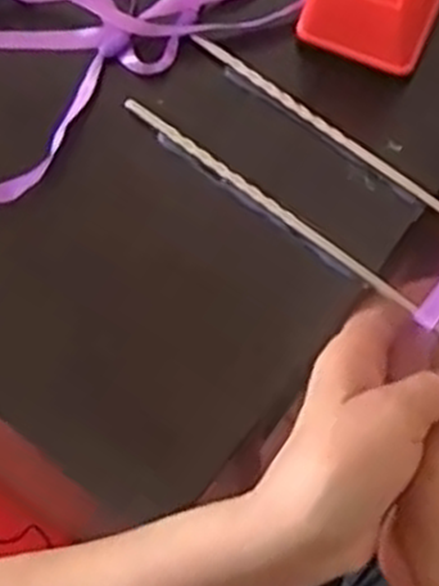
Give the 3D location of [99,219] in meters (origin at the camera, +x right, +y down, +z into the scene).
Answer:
(-0.057, -0.035, 0.450)

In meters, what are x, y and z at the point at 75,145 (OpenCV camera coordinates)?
(-0.071, -0.072, 0.466)

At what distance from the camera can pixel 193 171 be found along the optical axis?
457 millimetres

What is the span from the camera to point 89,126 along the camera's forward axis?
46.9 cm

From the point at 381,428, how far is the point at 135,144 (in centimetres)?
18.7

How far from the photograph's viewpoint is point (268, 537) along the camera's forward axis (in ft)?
1.237

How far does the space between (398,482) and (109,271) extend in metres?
0.162

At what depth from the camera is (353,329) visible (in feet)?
1.384

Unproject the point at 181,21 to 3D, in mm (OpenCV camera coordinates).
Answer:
(-19, -138, 481)

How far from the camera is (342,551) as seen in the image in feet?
1.269

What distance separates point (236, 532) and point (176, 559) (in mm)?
27

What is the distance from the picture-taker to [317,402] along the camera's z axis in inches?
15.70

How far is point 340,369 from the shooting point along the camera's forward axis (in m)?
0.401

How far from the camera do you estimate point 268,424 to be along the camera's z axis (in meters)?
0.419

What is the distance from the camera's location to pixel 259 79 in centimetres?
46.9

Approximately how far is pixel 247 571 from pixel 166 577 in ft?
0.109

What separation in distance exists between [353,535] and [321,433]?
4.3 cm

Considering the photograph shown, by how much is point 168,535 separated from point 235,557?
3.5 centimetres
